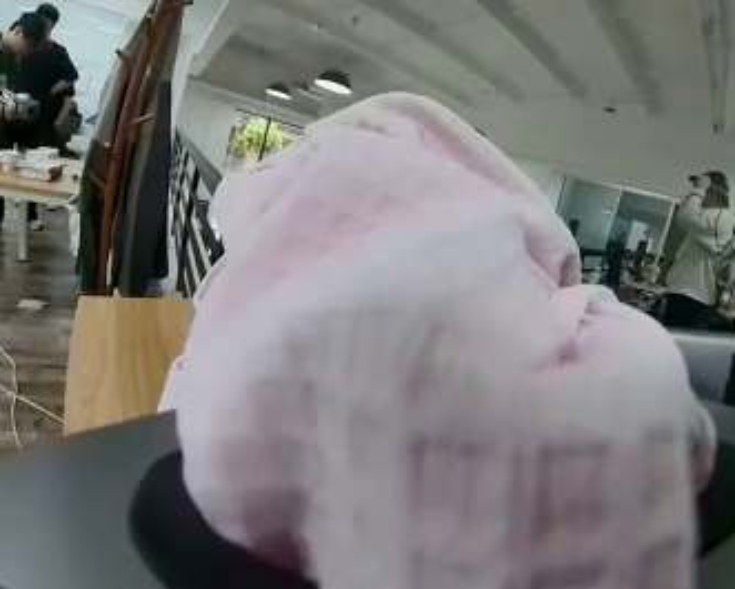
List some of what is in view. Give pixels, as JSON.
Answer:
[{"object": "pink garment", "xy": [438, 441]}]

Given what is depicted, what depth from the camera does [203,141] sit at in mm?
5774

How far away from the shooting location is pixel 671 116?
11.589 feet

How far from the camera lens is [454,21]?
12.057ft

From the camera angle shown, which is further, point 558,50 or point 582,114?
point 582,114

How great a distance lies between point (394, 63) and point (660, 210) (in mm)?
5977

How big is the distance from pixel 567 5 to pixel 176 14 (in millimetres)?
4101

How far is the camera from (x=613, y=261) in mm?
2851

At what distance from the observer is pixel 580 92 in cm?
454.5

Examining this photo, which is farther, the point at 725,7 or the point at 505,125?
the point at 505,125

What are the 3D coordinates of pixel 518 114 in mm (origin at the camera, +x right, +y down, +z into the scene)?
(2973, -3659, 5664)

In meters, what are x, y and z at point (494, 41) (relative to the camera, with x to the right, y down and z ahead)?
(1.729, -3.779, 3.835)

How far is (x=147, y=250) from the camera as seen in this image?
1142 millimetres

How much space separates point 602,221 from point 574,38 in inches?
138.49

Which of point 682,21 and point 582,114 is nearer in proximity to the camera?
point 682,21

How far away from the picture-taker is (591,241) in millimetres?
5453

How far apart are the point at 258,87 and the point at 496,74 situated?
4669 millimetres

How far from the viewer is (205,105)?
5572mm
